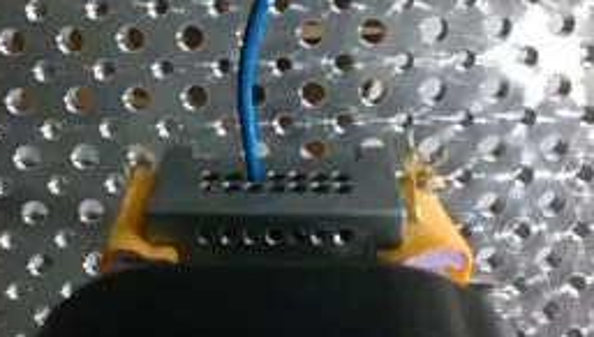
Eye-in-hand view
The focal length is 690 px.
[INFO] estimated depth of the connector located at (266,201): 4.6 inches
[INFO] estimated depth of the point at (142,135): 9.4 inches
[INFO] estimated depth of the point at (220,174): 4.9 inches
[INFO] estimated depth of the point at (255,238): 4.6 inches
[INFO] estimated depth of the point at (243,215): 4.5 inches
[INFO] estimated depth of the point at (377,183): 4.8 inches
